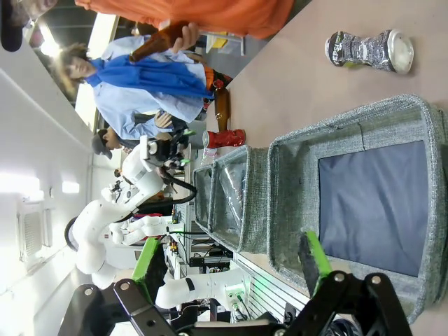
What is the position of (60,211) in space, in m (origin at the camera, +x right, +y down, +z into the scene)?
(-2.514, 0.591, 3.306)

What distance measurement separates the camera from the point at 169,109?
3.988 ft

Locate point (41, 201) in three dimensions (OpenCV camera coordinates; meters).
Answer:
(-2.336, 0.367, 2.644)

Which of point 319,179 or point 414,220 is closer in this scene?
point 414,220

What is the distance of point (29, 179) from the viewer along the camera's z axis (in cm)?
233.3

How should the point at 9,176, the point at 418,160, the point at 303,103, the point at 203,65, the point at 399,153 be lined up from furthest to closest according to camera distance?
the point at 9,176
the point at 203,65
the point at 303,103
the point at 399,153
the point at 418,160

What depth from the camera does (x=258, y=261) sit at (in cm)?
63.3

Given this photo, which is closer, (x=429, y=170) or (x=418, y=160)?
(x=429, y=170)

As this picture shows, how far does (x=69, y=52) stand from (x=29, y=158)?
196.7 centimetres

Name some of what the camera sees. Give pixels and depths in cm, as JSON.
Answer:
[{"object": "crushed can", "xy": [367, 49], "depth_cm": 26.2}, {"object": "basket", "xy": [350, 119], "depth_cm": 26.3}]

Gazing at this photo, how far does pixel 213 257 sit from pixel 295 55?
218.9 cm

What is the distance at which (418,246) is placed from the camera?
22.4 centimetres

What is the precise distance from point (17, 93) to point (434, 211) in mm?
3036

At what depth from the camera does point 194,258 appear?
92.40 inches

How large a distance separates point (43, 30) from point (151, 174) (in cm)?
489.5

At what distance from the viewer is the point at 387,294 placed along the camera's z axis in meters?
0.077

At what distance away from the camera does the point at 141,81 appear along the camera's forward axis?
3.728 ft

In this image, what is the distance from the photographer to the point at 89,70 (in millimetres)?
1150
